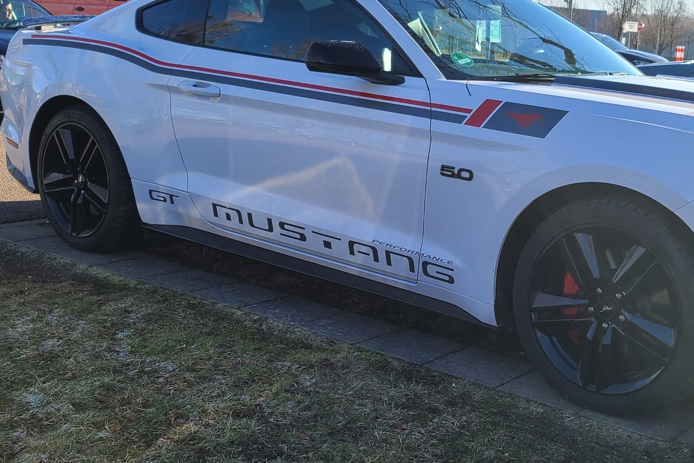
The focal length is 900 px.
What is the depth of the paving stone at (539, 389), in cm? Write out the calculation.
Opposite edges: (502, 384), (580, 410)
True size ≈ 32.1 cm
Apparent size = √((580 - 502)² + (410 - 384)²) = 82 px
Distance from the camera = focal length × true size / apparent size = 900 × 32.1 / 82 = 352.3 cm
